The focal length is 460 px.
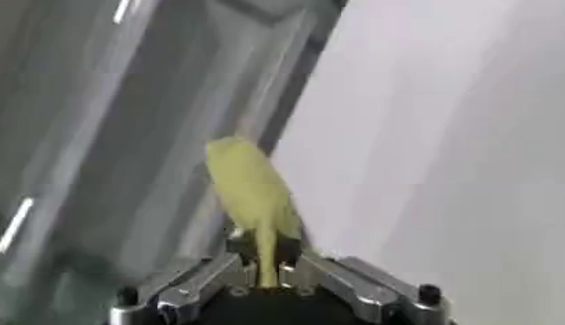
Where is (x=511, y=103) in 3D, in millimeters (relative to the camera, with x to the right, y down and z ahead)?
(149, -39, 311)

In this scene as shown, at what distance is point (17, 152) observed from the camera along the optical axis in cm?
131.2

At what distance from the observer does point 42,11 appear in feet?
4.19

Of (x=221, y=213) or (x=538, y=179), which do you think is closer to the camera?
(x=538, y=179)

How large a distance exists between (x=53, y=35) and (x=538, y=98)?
4.465ft

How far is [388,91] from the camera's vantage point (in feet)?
1.48

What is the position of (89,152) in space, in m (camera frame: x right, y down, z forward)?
(-0.595, -0.029, 1.349)

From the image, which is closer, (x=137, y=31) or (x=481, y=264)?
(x=481, y=264)

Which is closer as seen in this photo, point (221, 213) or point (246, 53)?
point (221, 213)

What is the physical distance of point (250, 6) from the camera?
1.40 m

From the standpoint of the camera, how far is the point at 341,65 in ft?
1.90

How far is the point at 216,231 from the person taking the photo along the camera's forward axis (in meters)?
1.11

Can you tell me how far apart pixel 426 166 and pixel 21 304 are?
3.330 feet

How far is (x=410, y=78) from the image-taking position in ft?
1.40

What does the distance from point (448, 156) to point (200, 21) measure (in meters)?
1.20

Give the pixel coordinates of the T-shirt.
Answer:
[252, 195]

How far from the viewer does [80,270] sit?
1.33 metres

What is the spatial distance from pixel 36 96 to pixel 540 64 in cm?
136.3
